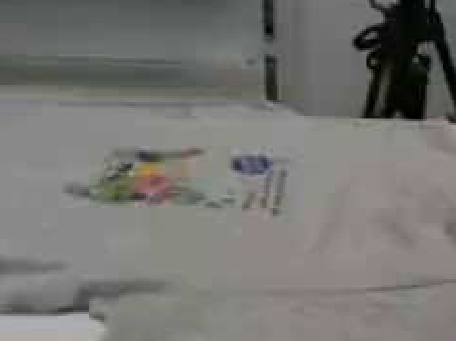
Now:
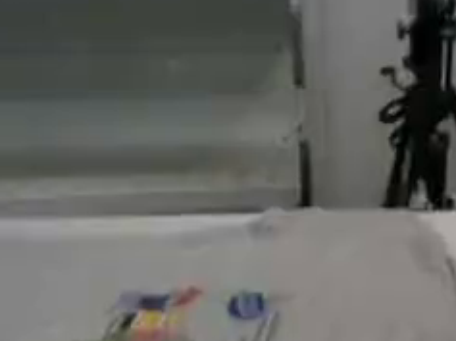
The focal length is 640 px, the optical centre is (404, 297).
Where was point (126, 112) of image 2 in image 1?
[72, 19]
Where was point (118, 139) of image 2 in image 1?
[63, 50]
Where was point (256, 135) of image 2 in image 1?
[219, 56]
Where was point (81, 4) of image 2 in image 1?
out of view
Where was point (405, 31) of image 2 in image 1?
out of view
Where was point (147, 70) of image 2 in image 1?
out of view
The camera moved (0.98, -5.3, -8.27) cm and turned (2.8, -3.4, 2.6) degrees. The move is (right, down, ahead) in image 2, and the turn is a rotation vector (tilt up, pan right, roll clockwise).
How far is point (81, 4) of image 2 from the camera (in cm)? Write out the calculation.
Same point in image 1: out of view, so can't triangulate
Depth by eye ≈ 132.1 cm
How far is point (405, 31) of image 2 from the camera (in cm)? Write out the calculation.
Same point in image 1: out of view, so can't triangulate
Depth by eye ≈ 120.5 cm
